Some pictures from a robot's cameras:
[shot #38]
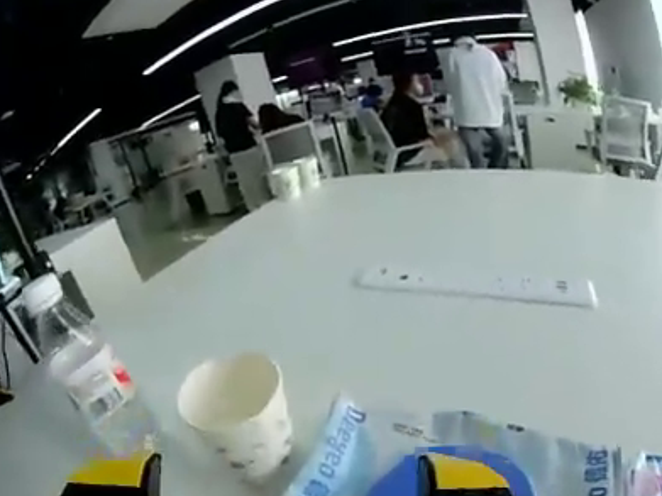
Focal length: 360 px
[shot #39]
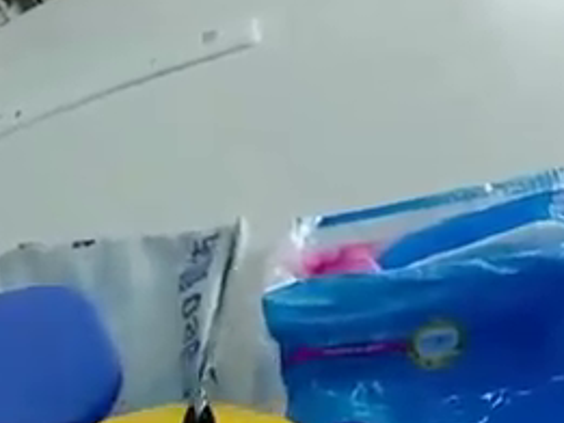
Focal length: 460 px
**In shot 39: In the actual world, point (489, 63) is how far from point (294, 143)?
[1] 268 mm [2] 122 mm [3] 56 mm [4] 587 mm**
2

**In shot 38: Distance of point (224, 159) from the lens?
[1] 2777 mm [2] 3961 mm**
2

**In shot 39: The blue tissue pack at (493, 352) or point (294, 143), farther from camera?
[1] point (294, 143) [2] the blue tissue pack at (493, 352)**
1

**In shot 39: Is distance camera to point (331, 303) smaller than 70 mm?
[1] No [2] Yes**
1

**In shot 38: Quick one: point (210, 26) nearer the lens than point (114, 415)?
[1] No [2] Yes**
1

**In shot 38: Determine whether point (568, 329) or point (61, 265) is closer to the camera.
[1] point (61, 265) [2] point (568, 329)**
2

